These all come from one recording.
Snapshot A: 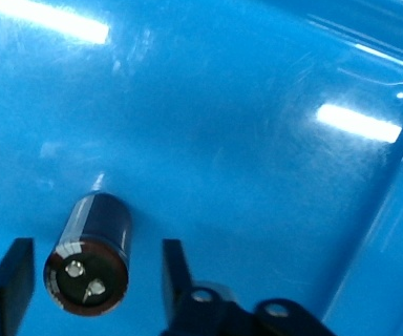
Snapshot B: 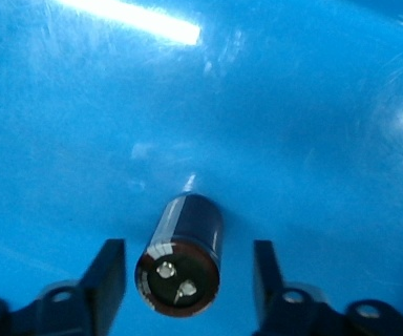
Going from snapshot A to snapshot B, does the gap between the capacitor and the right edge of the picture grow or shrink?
shrink

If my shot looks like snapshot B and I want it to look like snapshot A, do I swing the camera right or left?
right

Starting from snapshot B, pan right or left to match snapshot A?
right

